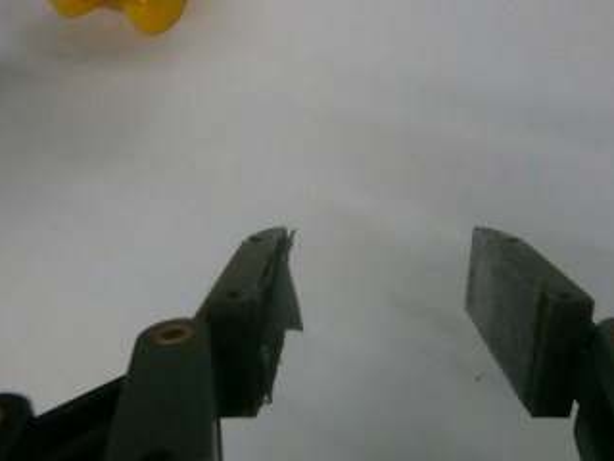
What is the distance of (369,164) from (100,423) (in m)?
0.13

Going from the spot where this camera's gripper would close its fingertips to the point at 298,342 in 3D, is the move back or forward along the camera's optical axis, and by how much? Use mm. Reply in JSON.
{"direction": "forward", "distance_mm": 41}

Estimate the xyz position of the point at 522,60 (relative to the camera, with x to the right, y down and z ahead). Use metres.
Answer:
(0.091, -0.071, 0.168)

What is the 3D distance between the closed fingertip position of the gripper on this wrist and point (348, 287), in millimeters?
45

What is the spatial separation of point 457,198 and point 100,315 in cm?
15.0

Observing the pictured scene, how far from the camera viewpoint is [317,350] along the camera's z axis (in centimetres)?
15.0

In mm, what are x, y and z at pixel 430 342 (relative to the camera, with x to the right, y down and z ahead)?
(43, 39, 140)

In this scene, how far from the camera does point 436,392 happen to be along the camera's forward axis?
0.14 metres

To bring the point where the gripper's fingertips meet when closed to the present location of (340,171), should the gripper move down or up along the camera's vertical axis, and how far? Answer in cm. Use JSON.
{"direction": "up", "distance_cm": 3.0}

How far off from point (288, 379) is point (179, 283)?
60 mm

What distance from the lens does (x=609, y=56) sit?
15.9cm

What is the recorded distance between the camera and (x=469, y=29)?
17.9 cm

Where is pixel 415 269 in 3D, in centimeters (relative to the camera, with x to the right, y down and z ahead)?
(4.0, 1.4, 15.0)

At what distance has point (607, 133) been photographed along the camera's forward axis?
14.9 cm

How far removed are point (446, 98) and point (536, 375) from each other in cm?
12.9

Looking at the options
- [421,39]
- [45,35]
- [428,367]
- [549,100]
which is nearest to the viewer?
[428,367]

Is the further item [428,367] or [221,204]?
[221,204]

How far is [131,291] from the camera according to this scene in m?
0.18

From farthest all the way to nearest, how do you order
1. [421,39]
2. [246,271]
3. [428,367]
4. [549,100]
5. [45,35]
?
[45,35]
[421,39]
[549,100]
[428,367]
[246,271]

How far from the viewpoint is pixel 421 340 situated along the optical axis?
142 millimetres

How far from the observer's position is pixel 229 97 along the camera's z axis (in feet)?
0.65

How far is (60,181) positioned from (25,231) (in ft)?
0.09

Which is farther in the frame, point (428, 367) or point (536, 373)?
point (428, 367)

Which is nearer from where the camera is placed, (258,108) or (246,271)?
(246,271)

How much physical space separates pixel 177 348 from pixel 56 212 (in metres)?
0.17

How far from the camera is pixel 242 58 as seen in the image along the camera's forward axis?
20.5 cm

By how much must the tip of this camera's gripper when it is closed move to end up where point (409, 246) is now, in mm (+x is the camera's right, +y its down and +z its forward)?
(20, 0, 42)
